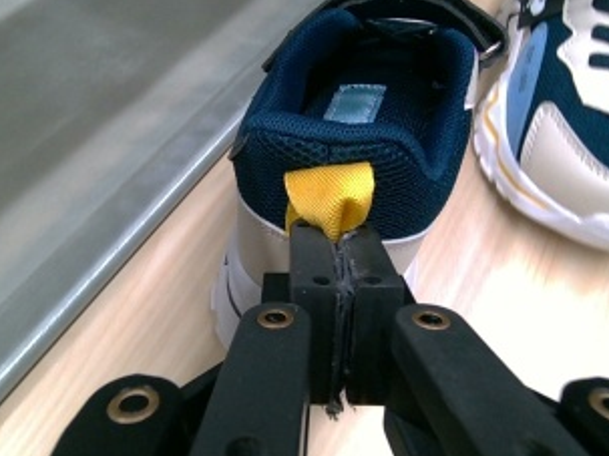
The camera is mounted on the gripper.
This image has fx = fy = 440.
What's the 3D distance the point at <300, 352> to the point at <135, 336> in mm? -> About 139 millimeters.
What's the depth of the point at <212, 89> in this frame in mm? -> About 252 millimeters.
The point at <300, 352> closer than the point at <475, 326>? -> Yes.
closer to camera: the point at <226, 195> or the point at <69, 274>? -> The point at <69, 274>.
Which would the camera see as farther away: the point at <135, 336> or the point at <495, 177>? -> The point at <495, 177>.
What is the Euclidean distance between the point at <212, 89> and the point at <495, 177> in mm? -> About 162 millimeters.
